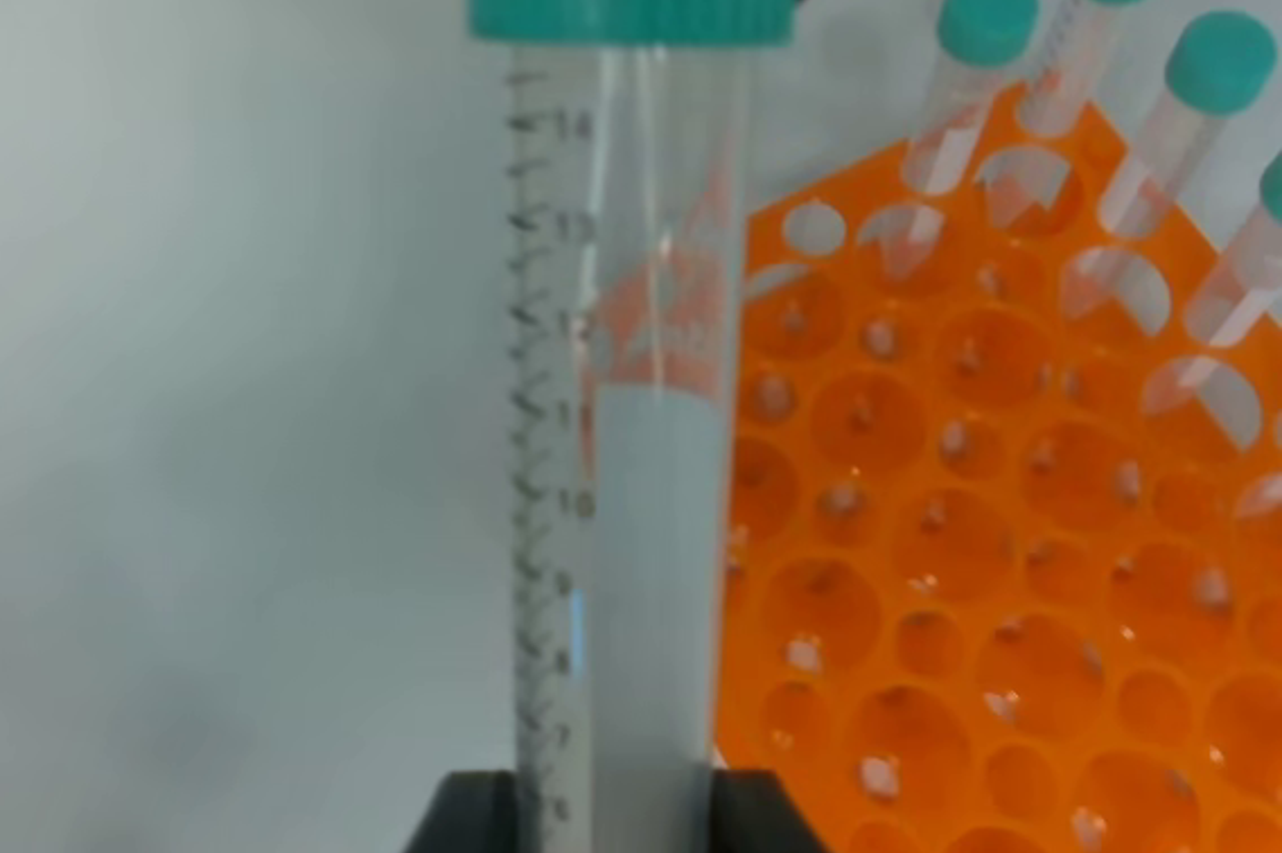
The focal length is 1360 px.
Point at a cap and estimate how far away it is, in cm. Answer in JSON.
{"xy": [1224, 59], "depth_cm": 30.4}
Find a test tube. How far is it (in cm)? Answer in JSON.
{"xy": [989, 14], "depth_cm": 31.0}
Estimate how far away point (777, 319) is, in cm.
37.2
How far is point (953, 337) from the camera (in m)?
0.37
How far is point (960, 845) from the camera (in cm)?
32.1
